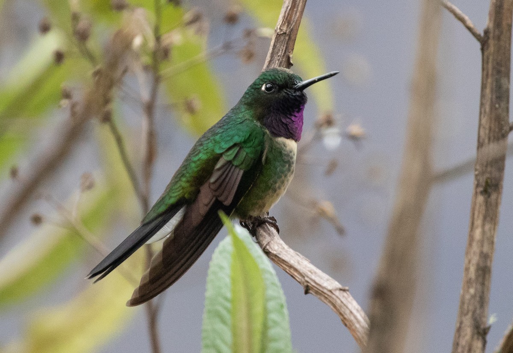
Query: Grasp planning: width of the hummingbird?
Result: 3.7 cm
Query: So how long's the hummingbird?
Result: 10.0 cm
Query: distance camera the hummingbird
Result: 28.9 cm
